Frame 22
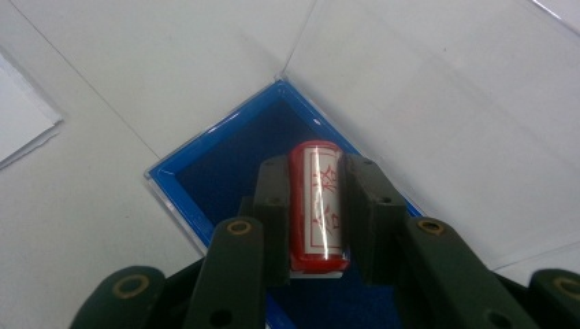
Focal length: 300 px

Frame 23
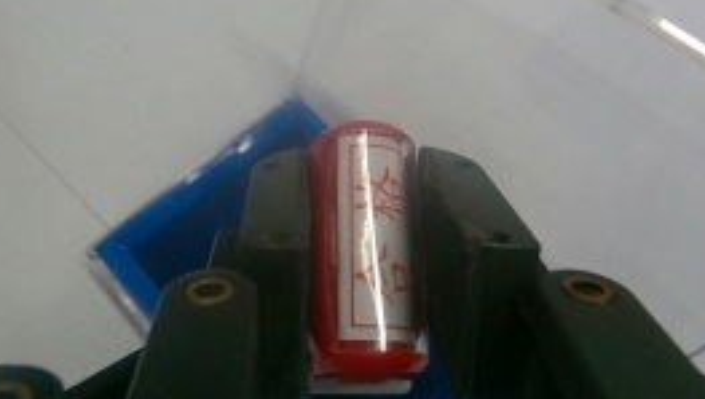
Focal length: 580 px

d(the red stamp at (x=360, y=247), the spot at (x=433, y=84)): 15.1 centimetres
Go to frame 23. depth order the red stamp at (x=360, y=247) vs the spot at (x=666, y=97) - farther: the spot at (x=666, y=97)
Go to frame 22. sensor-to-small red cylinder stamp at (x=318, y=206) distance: 8.6 centimetres
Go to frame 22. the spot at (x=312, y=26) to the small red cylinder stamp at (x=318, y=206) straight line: 14.9 centimetres
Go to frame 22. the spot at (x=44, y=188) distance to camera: 14.4 centimetres
